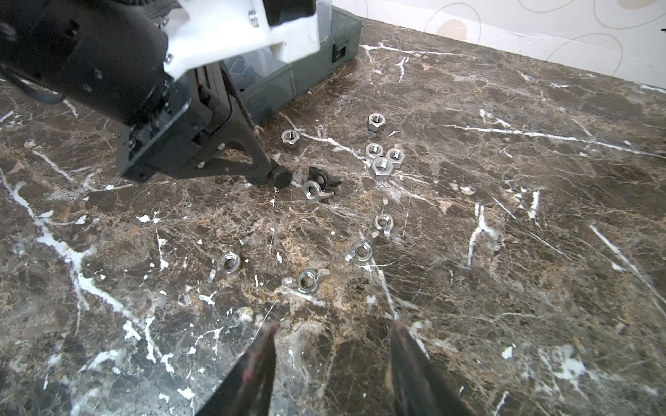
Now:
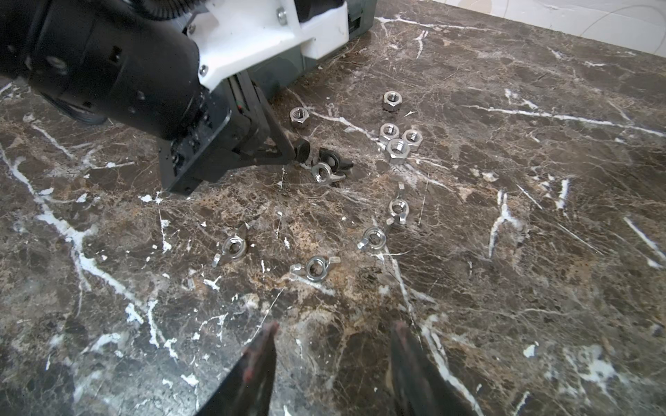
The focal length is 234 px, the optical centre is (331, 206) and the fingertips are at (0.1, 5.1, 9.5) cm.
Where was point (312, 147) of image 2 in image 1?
[303, 166]
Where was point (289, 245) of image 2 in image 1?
[281, 259]
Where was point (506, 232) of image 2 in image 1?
[484, 241]
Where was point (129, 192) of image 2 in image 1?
[128, 213]
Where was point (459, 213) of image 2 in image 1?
[440, 225]
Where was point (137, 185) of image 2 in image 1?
[135, 206]
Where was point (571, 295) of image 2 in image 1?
[544, 299]
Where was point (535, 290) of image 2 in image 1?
[511, 295]
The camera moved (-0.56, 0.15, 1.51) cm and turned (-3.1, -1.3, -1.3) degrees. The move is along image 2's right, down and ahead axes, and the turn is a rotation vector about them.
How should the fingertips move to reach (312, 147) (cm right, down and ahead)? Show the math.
Match in image 1: (303, 166)
Lens distortion: small
Without the rotation = (303, 166) rotated by (3.1, 1.3, 1.3) degrees = (309, 152)
Shift in y = 152 - 147 = 5 px, too small to triangulate
Depth by eye ≈ 25.8 cm
Right of the camera ≈ -2.1 cm
Down from the camera ≈ -6.1 cm
Offset = (right, down, depth) - fingertips = (-2.1, -6.1, 25.8) - (0.1, 5.1, 9.5) = (-2.2, -11.2, 16.3) cm
Between the fingers? no
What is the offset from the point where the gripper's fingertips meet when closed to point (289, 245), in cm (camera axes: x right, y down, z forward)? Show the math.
Match in image 1: (281, 259)
Lens distortion: small
Without the rotation = (281, 259) rotated by (3.1, 1.3, 1.3) degrees = (286, 245)
Shift in x = 286 - 289 = -3 px, too small to triangulate
Depth by eye ≈ 20.9 cm
Right of the camera ≈ -3.8 cm
Down from the camera ≈ 3.3 cm
Offset = (right, down, depth) - fingertips = (-3.8, 3.3, 20.9) - (0.1, 5.1, 9.5) = (-3.9, -1.8, 11.4) cm
Between the fingers? no
